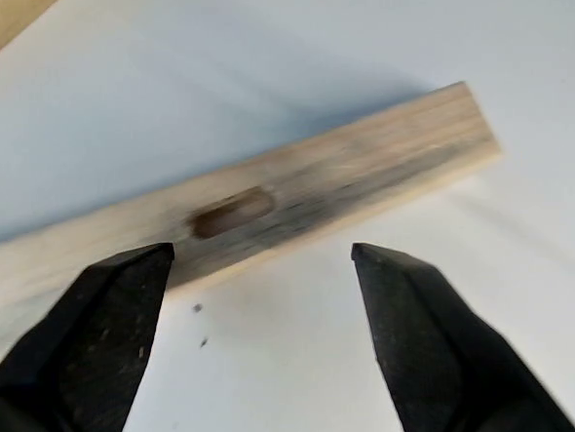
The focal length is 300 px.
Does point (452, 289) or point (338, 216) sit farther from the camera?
point (338, 216)
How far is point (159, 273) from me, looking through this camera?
8.8 cm
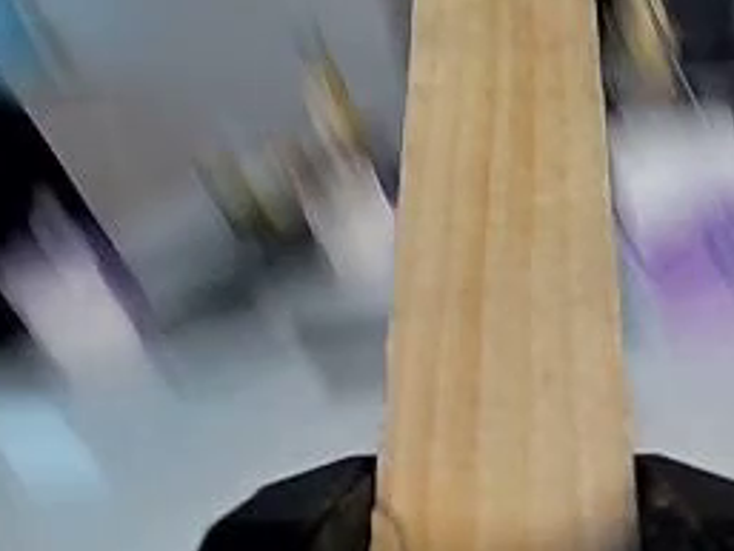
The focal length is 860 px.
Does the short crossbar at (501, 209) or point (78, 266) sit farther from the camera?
point (78, 266)
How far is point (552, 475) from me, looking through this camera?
8.9 cm
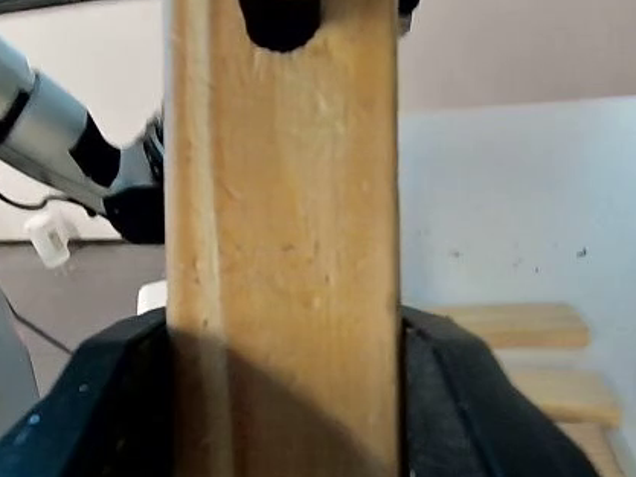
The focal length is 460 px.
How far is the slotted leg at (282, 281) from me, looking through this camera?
7.9 cm
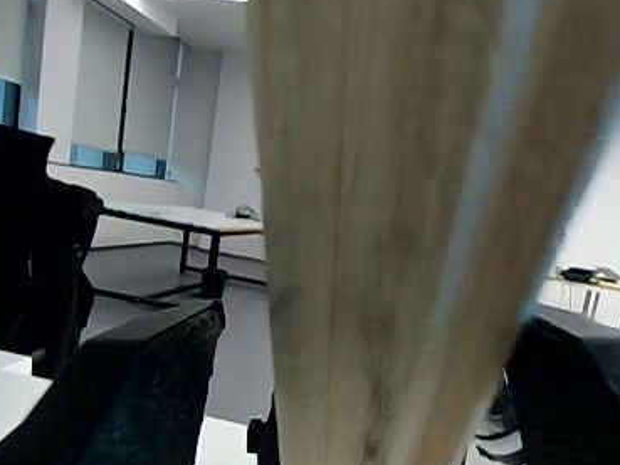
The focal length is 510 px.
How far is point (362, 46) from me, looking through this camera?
5.8 cm
